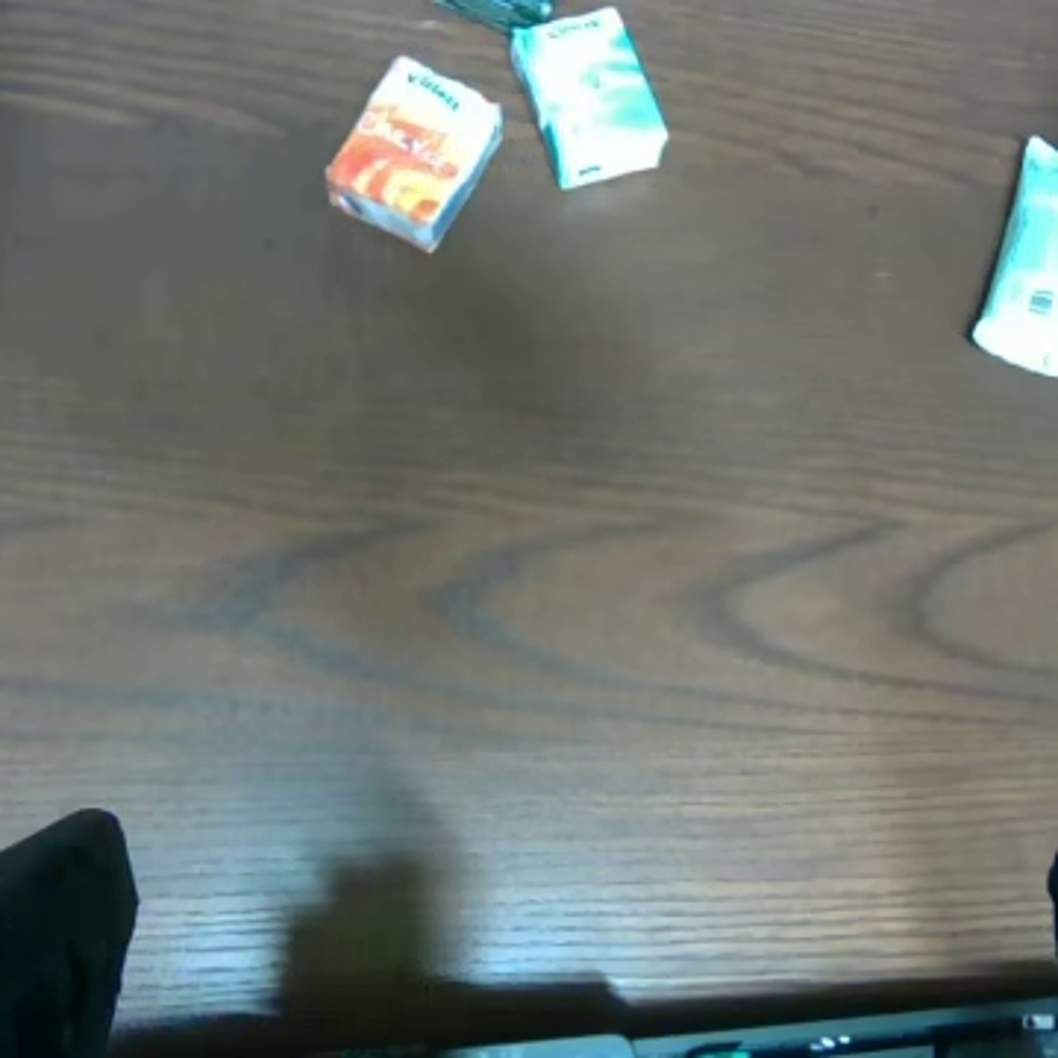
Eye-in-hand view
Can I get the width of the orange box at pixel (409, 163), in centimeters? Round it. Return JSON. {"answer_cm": 6}
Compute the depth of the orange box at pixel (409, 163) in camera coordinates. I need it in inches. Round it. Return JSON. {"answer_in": 16}
